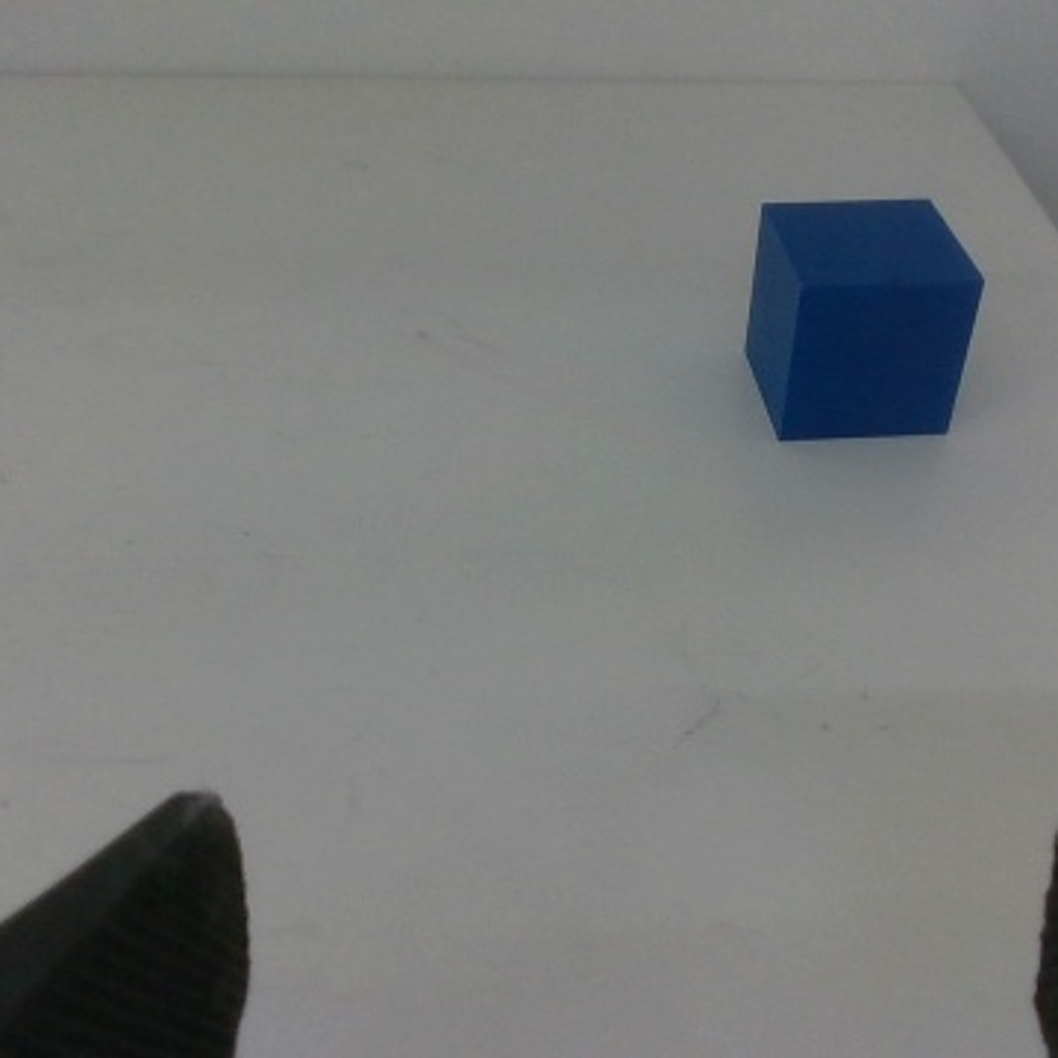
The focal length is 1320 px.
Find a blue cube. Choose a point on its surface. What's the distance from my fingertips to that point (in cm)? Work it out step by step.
Where the fingertips would meet: at (644, 894), depth ≈ 11.9 cm
Blue cube: at (862, 315), depth ≈ 35.7 cm
Ahead = object depth − fingertip depth = 35.7 − 11.9 = 23.8 cm
Right of the fingertips ≈ 7.3 cm
Down from the fingertips ≈ -9.1 cm
Distance = √(ahead² + right² + down²) = √(23.8² + 7.3² + (-9.1)²) = 26.5 cm
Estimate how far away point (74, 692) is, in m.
0.302
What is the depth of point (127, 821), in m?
0.274
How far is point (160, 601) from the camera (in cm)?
32.6
